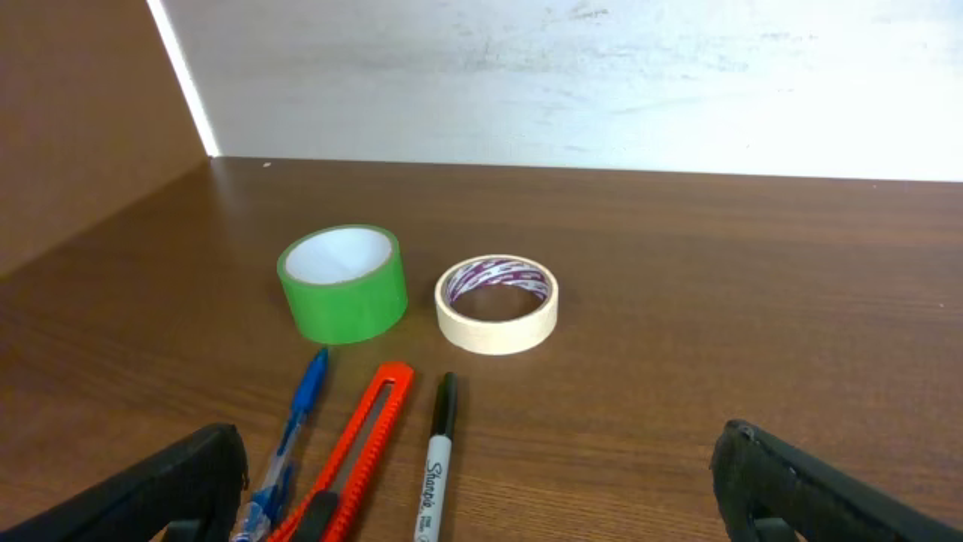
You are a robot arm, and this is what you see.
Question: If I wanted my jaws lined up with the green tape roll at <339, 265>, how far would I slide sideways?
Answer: 11.6 centimeters left

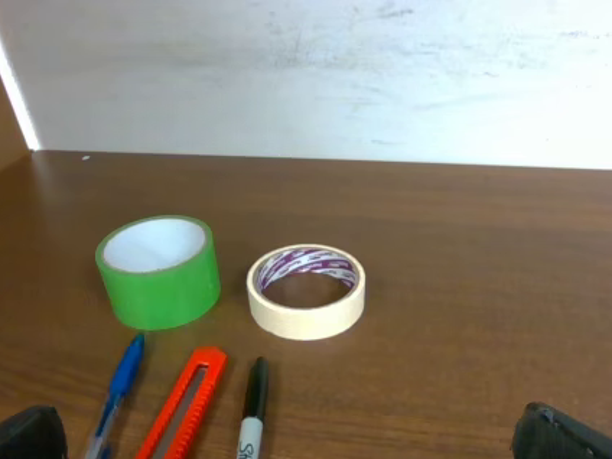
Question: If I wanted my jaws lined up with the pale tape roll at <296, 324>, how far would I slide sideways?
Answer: 0.3 centimeters right

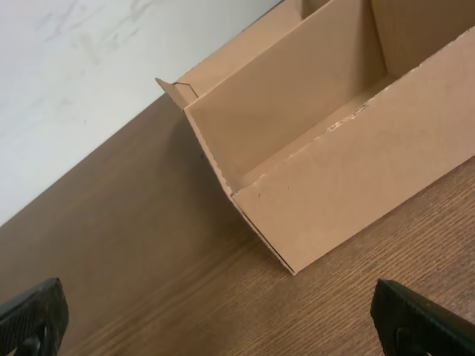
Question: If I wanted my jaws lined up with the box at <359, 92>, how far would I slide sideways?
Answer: 14.0 centimeters right

